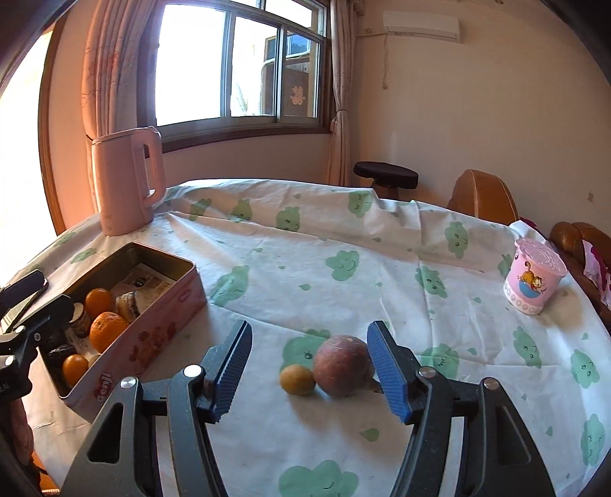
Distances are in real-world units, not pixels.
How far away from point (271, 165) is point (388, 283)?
1.60m

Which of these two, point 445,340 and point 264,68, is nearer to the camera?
point 445,340

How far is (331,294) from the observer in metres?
0.26

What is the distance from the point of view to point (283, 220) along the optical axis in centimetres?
38.7

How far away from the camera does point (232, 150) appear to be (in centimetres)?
130.9

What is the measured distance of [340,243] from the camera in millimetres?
350

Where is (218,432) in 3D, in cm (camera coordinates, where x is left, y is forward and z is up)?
(6.4, 12.6, -12.1)

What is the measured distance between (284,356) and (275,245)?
0.19 meters

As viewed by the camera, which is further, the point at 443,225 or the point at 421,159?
the point at 421,159

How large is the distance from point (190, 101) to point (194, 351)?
1441mm

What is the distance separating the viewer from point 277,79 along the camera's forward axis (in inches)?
54.94

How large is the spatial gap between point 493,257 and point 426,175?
2.12 m

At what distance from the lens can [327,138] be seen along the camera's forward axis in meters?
2.06

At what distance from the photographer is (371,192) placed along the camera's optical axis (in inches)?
15.37

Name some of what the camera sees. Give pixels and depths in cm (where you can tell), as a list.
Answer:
- pink kettle (128,180): 33.9 cm
- pink tin (160,325): 17.7 cm
- pink cartoon cup (533,281)
- reddish-purple fruit (343,366): 14.1 cm
- small yellow-brown fruit (297,379): 15.4 cm

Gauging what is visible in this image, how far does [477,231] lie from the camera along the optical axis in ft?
1.05

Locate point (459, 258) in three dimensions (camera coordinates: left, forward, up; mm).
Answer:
(-239, 316, 8)

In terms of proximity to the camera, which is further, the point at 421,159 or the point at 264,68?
the point at 421,159
